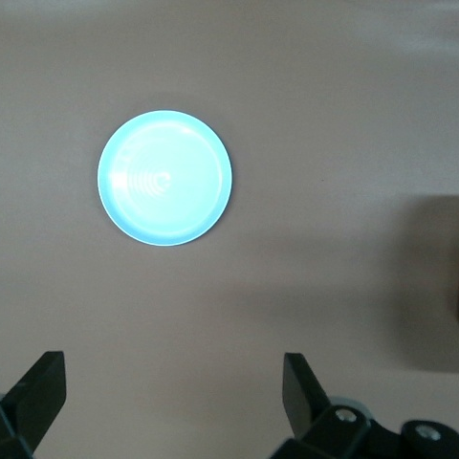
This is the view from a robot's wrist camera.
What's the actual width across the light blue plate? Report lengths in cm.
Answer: 19 cm.
